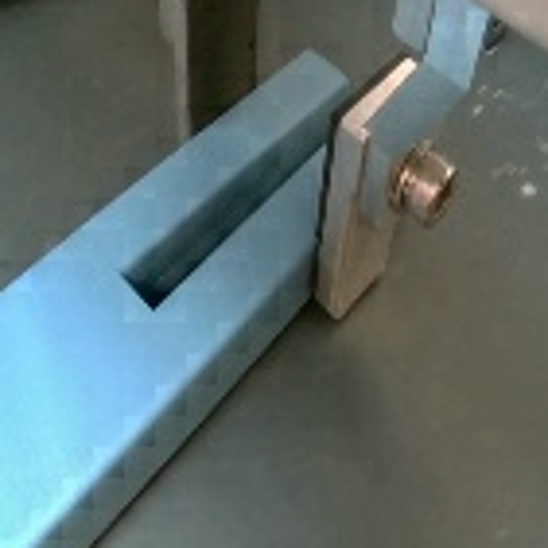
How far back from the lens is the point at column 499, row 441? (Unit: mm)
126 mm.
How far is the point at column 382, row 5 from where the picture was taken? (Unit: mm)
213 mm.
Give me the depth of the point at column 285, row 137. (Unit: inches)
5.8 in.
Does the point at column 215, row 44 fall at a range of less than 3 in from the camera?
No.
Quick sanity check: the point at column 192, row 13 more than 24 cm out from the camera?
No.
